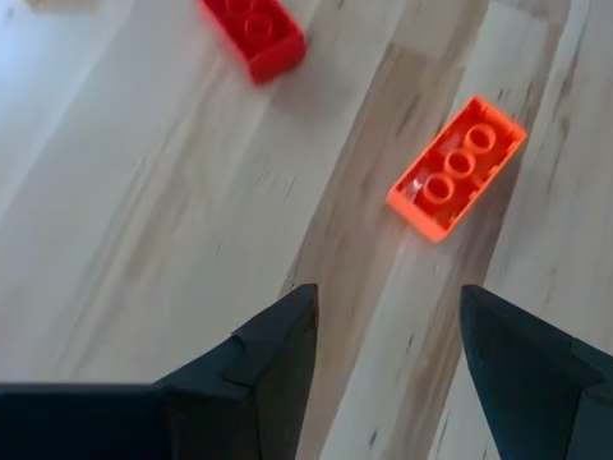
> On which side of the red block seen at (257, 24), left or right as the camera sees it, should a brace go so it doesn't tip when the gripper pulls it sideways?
right
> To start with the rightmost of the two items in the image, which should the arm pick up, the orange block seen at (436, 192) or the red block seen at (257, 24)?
the orange block
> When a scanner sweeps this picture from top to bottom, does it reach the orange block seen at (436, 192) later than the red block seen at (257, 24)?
yes
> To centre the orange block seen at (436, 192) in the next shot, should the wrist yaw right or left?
right
